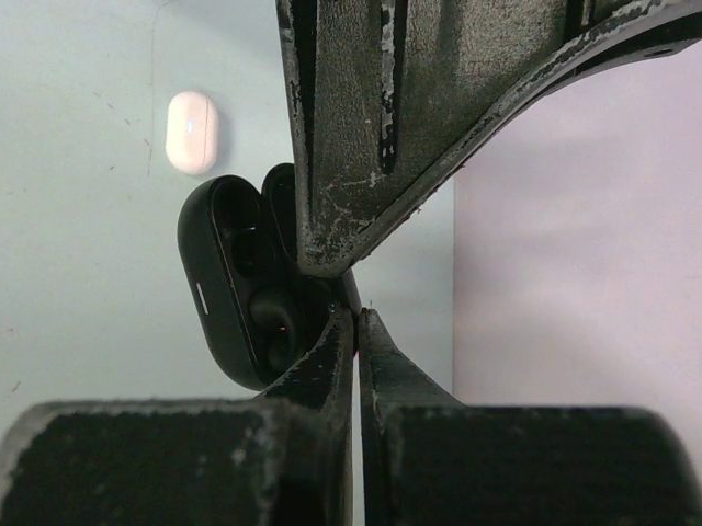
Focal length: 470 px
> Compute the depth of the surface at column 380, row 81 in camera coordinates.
4.2in
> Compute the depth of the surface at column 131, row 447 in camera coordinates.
1.3in
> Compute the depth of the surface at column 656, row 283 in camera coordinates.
17.5in
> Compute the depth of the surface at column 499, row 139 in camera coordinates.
23.6in
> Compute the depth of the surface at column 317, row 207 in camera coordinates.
4.7in
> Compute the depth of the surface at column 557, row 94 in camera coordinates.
21.5in
